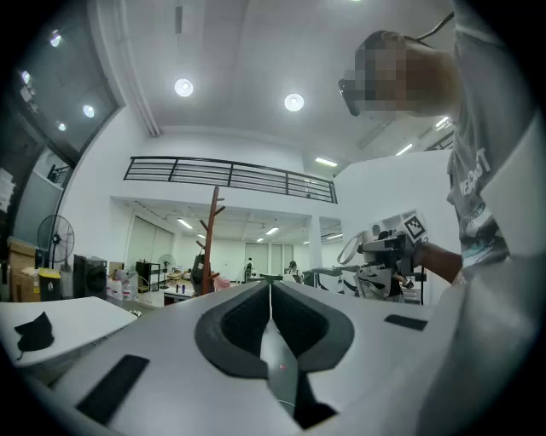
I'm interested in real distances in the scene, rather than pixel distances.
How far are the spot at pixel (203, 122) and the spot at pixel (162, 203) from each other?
2.88 m
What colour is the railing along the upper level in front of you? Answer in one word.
Black
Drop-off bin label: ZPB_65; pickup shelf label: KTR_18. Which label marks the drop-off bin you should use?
The drop-off bin is labelled ZPB_65.
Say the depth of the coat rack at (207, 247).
0.69 m
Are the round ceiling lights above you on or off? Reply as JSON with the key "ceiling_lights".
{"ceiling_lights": "on"}
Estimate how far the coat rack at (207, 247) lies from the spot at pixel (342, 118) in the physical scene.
5.31 m
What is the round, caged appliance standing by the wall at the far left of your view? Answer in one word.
Fan
